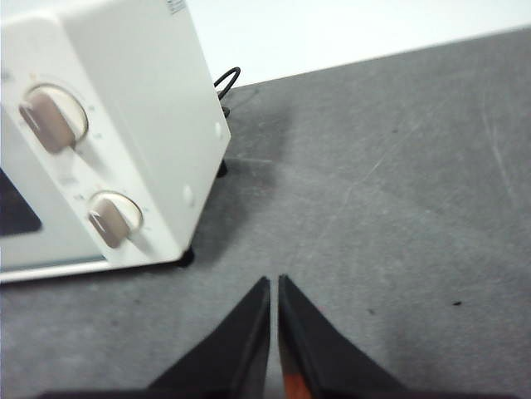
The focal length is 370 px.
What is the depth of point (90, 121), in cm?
22.2
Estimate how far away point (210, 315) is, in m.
0.27
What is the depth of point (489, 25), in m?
0.60
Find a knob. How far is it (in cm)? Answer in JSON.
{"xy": [51, 111], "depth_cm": 21.1}
